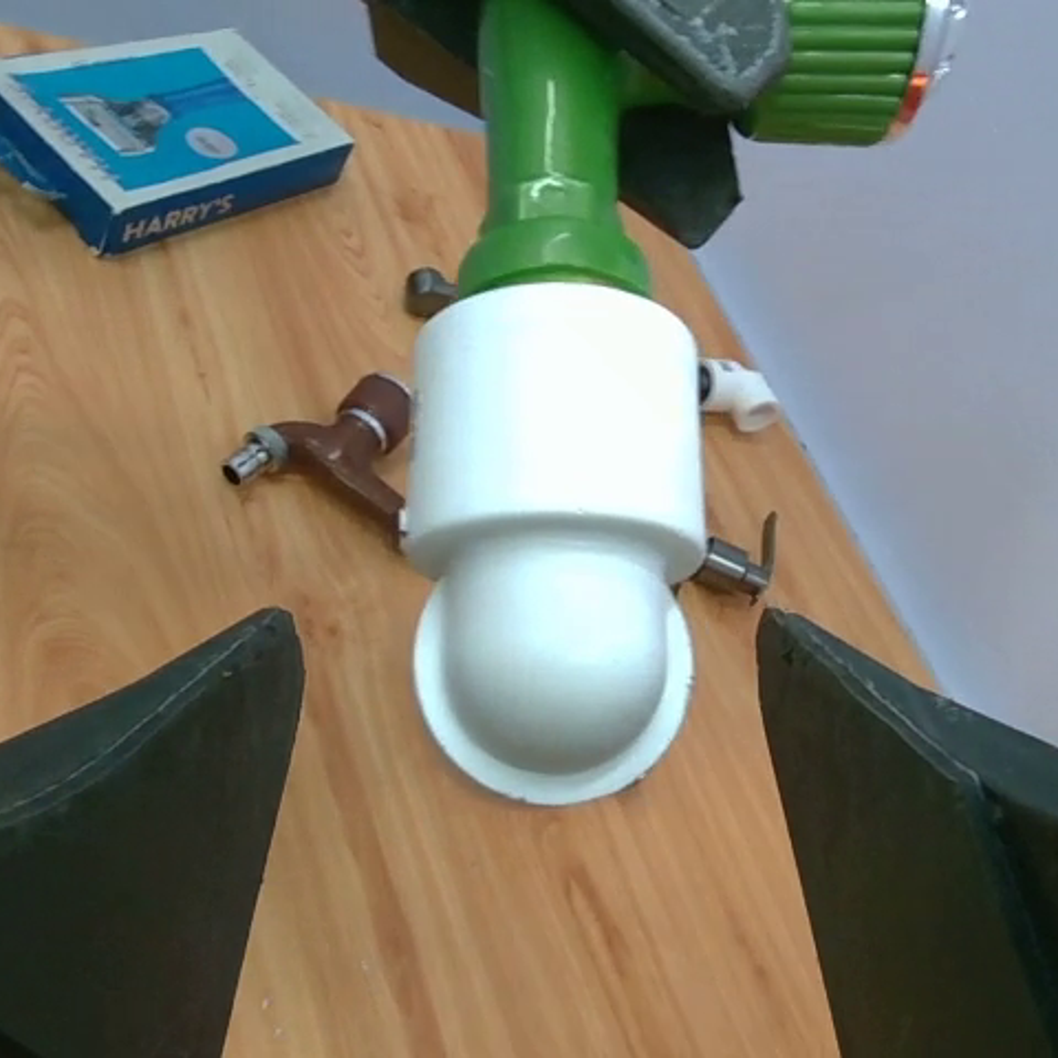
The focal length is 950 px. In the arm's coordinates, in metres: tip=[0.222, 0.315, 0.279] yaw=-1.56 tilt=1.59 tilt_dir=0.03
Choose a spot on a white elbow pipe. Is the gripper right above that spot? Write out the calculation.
White elbow pipe: pixel (556, 534)
Spot straight below the gripper: (499, 637)
Gap right in the picture ≈ -0.015 m (as if seen from straight overhead; perspective puts the point's pixel right of the landing spot)
Gap up in the picture ≈ -0.016 m (as if seen from straight overhead; perspective puts the point's pixel above the landing spot)
Picture right, in the arm's axes = (cos(yaw), sin(yaw)) = (cos(-1.56), sin(-1.56)) = (0.011, -1.000)
Picture up, in the arm's axes = (-sin(yaw), cos(yaw)) = (1.000, 0.011)
Move = gap right × picture right + gap up × picture up = -0.015 × (0.011, -1.000) + (-0.016) × (1.000, 0.011) = (-0.016, 0.015) m
Goal = tip + move = (0.222, 0.315) + (-0.016, 0.015) = (0.206, 0.330) m
Length of the move = √((-0.016)² + 0.015²) = 0.022 m
Lined up (within 0.02 m)? 0.022 ≥ 0.02, so no
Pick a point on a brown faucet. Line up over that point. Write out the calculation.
Brown faucet: pixel (336, 450)
Spot straight below the gripper: (499, 637)
Gap right in the picture ≈ 0.020 m (as if seen from straight overhead; perspective puts the point's pixel left of the landing spot)
Gap up in the picture ≈ 0.253 m
Picture right, in the arm's axes = (cos(yaw), sin(yaw)) = (cos(-1.56), sin(-1.56)) = (0.011, -1.000)
Picture up, in the arm's axes = (-sin(yaw), cos(yaw)) = (1.000, 0.011)
Move = gap right × picture right + gap up × picture up = 0.020 × (0.011, -1.000) + 0.253 × (1.000, 0.011) = (0.253, -0.017) m
Goal = tip + move = (0.222, 0.315) + (0.253, -0.017) = (0.475, 0.298) m
Length of the move = √(0.253² + (-0.017)²) = 0.254 m
Lined up already (within 0.02 m)? 0.254 ≥ 0.02, so no
